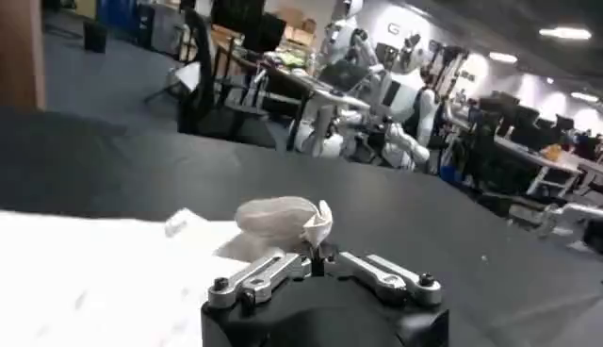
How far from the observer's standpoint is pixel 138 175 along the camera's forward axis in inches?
15.80

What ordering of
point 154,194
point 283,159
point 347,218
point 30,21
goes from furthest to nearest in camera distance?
point 30,21
point 283,159
point 347,218
point 154,194

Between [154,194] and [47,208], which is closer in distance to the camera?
[47,208]

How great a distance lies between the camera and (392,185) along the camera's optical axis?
0.653m

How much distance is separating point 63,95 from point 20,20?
2319 mm

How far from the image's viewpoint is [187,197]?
391 mm

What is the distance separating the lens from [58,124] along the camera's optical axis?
456 mm

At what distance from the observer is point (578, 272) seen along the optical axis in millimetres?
553

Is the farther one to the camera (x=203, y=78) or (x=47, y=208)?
(x=203, y=78)

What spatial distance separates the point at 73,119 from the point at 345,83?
5.449 ft

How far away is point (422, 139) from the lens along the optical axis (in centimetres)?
194.6

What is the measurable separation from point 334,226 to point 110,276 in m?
0.273

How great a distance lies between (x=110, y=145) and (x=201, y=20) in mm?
1233

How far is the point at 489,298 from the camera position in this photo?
397 mm

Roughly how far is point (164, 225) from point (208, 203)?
75mm

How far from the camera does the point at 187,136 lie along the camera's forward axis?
55.8 centimetres

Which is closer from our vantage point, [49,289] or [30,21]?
[49,289]

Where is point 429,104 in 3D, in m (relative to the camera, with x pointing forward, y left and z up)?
(1.897, -0.795, 0.426)

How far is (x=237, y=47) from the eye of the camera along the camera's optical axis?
2384 millimetres

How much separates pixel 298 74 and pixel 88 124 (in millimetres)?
1709

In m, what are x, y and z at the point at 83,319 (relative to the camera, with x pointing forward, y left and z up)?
(0.219, 0.153, -0.103)

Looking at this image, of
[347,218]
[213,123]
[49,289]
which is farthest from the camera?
[213,123]

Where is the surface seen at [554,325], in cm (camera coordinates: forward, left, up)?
(38.7, -31.9, -19.0)
